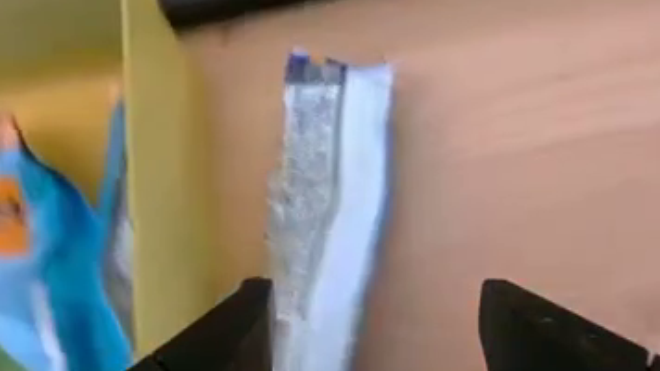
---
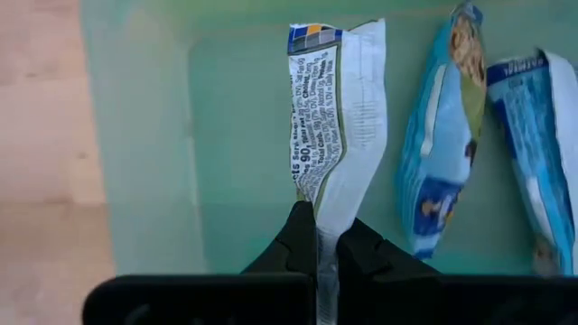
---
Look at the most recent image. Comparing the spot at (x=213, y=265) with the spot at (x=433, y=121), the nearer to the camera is the spot at (x=433, y=121).
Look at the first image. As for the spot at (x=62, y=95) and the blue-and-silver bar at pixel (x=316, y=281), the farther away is the spot at (x=62, y=95).
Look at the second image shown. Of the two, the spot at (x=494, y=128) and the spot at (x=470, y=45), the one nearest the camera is the spot at (x=470, y=45).
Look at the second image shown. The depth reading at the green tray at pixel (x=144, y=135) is 20.4 centimetres.
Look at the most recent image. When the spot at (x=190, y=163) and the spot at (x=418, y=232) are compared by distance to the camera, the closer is the spot at (x=418, y=232).
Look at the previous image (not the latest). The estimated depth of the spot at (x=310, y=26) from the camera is 20.3 centimetres.
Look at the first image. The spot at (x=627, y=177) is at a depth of 17.2 centimetres.
